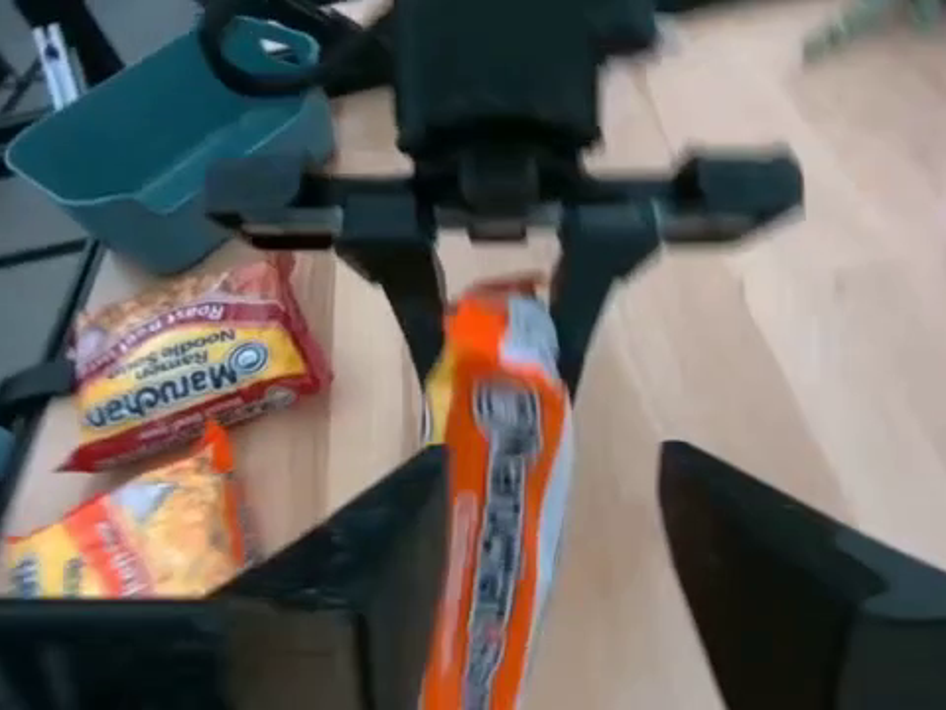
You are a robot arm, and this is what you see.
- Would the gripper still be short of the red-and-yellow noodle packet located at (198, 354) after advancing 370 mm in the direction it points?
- no
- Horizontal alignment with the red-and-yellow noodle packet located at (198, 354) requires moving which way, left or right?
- left
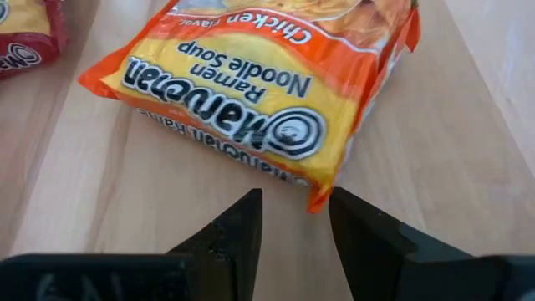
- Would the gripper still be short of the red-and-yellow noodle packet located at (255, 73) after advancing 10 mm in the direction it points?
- yes
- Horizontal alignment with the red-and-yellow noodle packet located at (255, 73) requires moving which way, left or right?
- left
